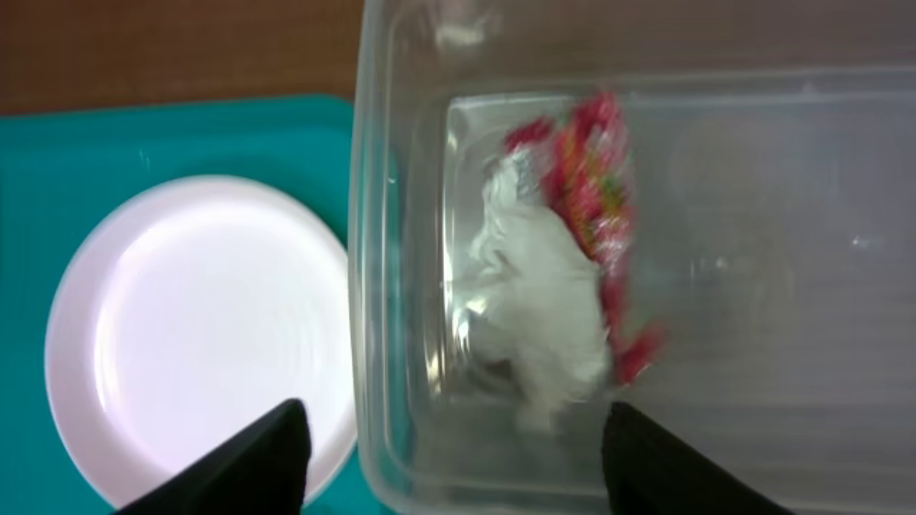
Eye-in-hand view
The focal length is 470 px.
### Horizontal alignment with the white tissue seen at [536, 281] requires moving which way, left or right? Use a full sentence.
In the photo, the white tissue seen at [536, 281] is found to the right of the gripper.

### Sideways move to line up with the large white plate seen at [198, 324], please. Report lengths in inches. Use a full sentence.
Measured sideways from the fingers, the position of the large white plate seen at [198, 324] is 5.8in to the left.

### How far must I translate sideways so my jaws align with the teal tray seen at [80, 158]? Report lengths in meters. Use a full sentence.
The side offset from the fingertips to the teal tray seen at [80, 158] works out to 0.234m to the left.

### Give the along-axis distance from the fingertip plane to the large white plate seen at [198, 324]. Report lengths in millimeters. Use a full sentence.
Looking down the gripper's axis, the fingertips are behind the large white plate seen at [198, 324] by 153mm.

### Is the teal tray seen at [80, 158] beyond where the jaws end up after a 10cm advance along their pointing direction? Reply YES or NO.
YES.

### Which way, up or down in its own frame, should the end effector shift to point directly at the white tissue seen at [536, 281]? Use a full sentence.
To aim directly at the white tissue seen at [536, 281], the end effector must shift, in its own frame, down.

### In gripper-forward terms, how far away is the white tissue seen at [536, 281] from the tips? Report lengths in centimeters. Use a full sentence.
The white tissue seen at [536, 281] lies ahead of the gripper tips, along the gripper axis, by 11.8cm.

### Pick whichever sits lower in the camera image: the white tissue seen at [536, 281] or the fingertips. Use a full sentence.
In the camera image, the fingertips appear lower than the white tissue seen at [536, 281].

